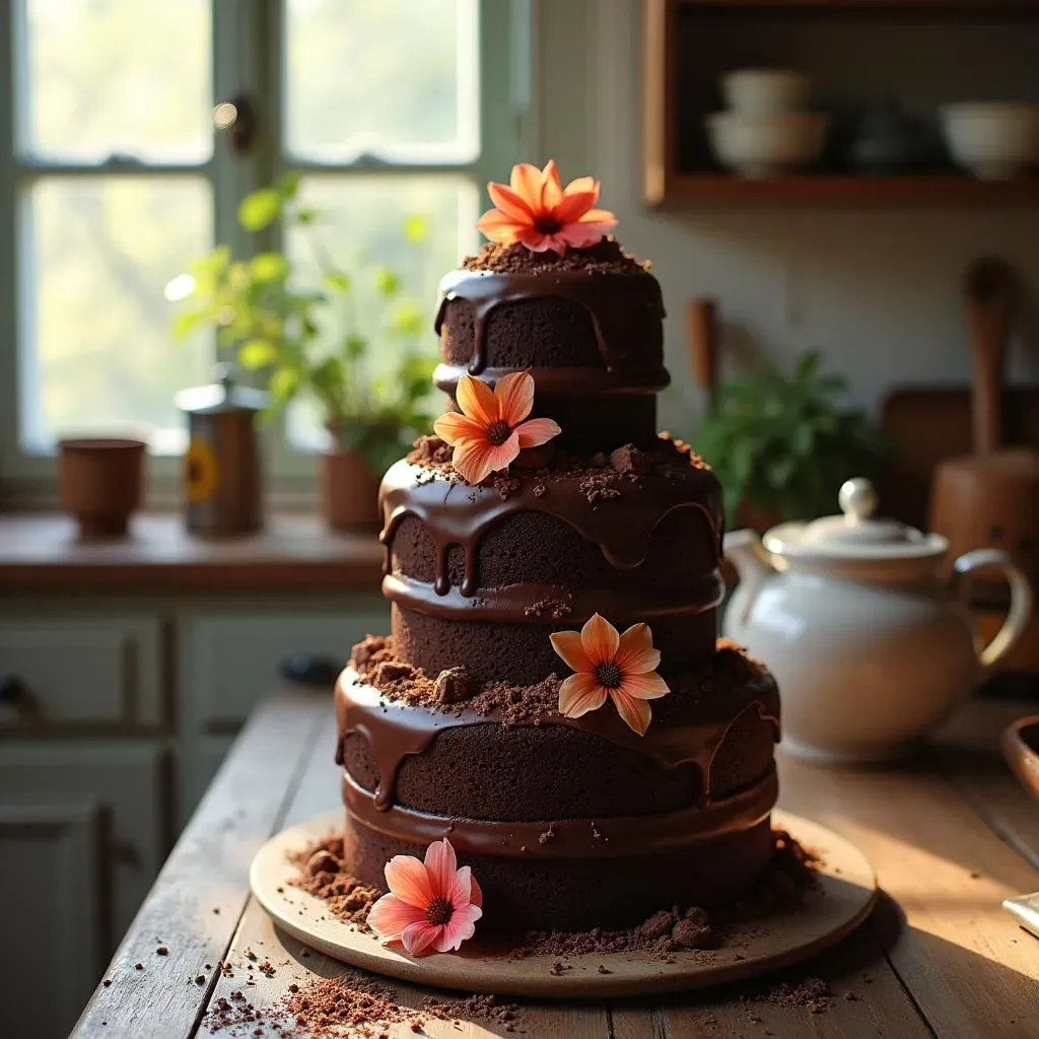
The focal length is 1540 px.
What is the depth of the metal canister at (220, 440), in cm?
263.5
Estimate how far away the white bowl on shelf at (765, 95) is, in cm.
251.2
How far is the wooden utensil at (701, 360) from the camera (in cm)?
270.7
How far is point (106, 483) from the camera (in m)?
2.621
